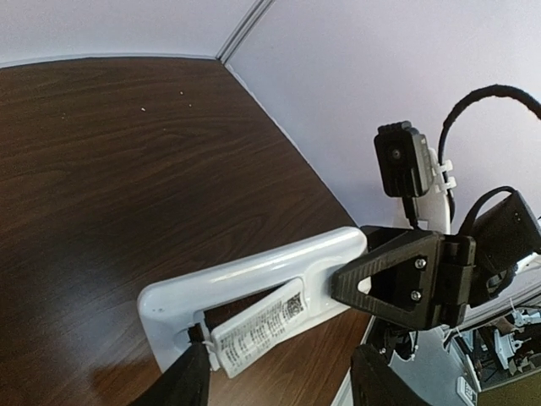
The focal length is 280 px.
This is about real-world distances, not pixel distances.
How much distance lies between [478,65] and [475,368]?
85.7 centimetres

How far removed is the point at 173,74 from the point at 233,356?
57.2 cm

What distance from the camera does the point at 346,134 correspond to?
2.137ft

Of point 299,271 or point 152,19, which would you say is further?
point 152,19

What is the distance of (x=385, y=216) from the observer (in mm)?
669

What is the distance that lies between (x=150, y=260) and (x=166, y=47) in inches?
20.49

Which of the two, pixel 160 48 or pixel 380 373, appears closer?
pixel 380 373

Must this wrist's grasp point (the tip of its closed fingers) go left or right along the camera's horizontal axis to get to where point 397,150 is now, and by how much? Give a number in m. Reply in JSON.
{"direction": "right", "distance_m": 0.082}

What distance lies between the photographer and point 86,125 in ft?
1.086

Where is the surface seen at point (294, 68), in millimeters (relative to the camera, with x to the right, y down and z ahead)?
(43, -361, 658)

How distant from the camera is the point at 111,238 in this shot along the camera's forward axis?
0.284 meters

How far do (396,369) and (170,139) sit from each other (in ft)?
1.909

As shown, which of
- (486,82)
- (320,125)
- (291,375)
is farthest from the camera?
(320,125)

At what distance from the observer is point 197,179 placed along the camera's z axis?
1.368 ft

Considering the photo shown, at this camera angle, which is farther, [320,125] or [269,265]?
[320,125]

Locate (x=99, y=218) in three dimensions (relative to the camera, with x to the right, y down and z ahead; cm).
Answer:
(-20.6, 0.8, 28.5)

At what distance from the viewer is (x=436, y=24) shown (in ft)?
1.485

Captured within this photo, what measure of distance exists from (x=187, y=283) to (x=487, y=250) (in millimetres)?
231

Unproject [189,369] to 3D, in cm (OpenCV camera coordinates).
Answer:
(-2.6, 4.7, 7.4)

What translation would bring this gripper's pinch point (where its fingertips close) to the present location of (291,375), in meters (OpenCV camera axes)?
(0.017, 0.161, 0.239)

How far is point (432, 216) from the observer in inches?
7.59

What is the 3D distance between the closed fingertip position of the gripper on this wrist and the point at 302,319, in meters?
0.047

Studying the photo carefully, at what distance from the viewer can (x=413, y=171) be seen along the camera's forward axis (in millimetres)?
177

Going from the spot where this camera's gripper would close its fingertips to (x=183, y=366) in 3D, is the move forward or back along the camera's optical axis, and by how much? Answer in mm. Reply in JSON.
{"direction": "back", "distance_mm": 19}

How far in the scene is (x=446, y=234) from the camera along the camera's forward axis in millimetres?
175

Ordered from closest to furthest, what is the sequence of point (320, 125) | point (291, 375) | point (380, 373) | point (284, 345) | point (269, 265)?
point (380, 373) → point (269, 265) → point (291, 375) → point (284, 345) → point (320, 125)

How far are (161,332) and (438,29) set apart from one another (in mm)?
685
